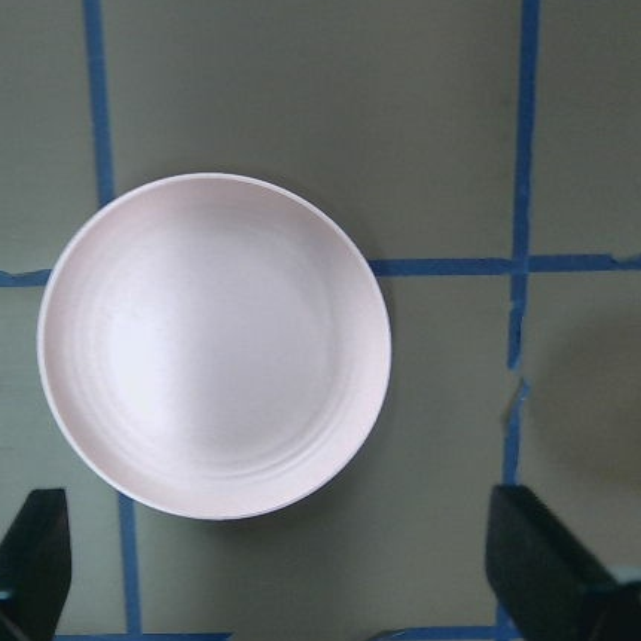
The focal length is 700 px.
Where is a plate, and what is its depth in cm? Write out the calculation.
Position in the image: (211, 341)
Edge pixels: (37, 345), (390, 345)
Size in the image = 390 - 37 = 353 px
Actual size ≈ 19.6 cm
Depth = focal length × actual size / size in the image = 700 × 19.6 / 353 = 38.9 cm
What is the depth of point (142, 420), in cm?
41.5
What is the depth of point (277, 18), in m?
0.382
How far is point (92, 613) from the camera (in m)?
0.448
